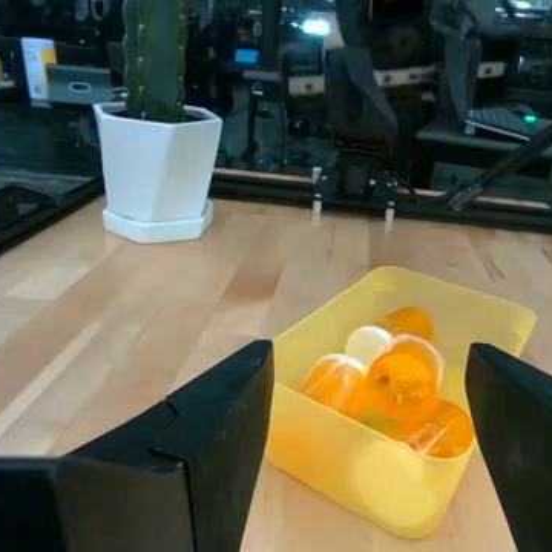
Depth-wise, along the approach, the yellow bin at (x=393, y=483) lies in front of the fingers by 0.099m.
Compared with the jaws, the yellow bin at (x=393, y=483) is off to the right.
